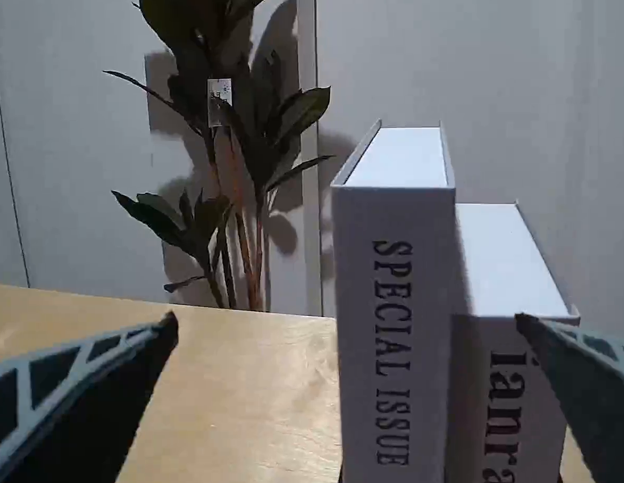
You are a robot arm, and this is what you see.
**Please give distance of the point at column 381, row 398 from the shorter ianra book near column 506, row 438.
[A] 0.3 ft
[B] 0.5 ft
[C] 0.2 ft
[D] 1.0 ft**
C

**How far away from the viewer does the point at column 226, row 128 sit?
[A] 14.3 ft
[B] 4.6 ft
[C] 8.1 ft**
B

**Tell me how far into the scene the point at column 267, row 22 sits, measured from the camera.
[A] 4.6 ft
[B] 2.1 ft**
A

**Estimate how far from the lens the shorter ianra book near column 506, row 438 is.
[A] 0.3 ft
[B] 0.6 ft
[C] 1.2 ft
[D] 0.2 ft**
B

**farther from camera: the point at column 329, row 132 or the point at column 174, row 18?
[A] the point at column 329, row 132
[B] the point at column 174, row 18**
A

